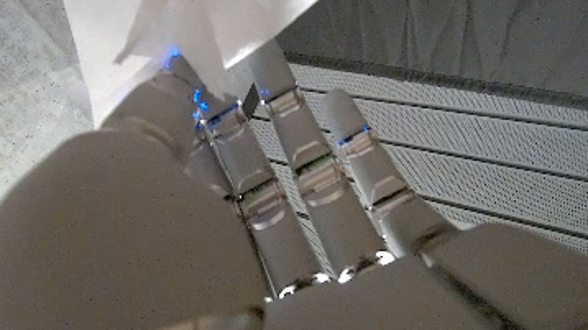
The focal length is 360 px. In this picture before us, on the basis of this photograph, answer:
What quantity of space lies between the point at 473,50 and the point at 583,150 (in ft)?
2.996

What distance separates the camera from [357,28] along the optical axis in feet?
2.628

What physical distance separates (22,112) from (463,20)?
3.241ft

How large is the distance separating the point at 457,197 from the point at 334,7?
965 millimetres

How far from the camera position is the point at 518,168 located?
1.418m

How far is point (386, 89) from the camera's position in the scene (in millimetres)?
1609

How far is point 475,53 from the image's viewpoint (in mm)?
735

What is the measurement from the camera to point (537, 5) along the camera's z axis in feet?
2.062

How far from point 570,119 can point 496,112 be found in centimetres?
21.8

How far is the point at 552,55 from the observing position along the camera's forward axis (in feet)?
2.224

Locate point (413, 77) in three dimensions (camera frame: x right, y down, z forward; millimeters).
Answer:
(252, -169, 841)

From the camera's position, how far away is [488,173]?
1448mm

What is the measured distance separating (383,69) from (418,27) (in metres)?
0.131

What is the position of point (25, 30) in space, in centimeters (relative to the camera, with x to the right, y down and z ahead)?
(-64.5, -29.5, 84.3)

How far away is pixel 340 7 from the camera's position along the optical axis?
777 millimetres

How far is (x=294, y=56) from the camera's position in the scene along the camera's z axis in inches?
37.42

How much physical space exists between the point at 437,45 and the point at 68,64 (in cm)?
89.3

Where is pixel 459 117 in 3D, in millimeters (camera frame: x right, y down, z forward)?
(633, -163, 1521)
